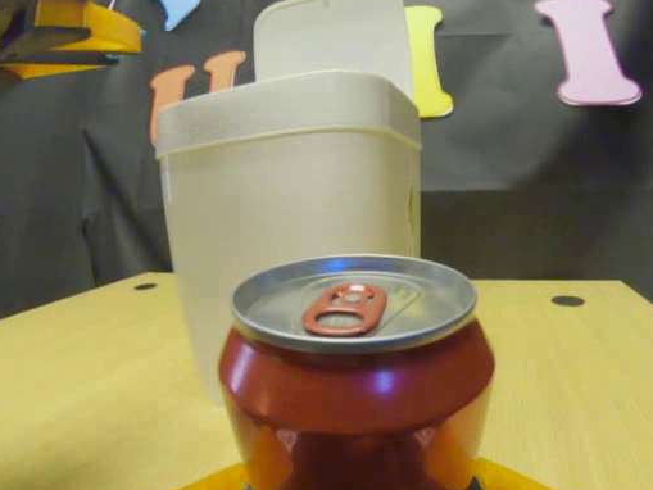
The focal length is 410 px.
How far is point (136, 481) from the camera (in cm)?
22.5
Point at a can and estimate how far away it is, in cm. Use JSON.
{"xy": [354, 354], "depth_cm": 7.6}
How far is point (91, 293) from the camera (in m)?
0.82
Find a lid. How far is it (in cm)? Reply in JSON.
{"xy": [354, 303], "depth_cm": 9.4}
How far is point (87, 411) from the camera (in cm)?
31.6
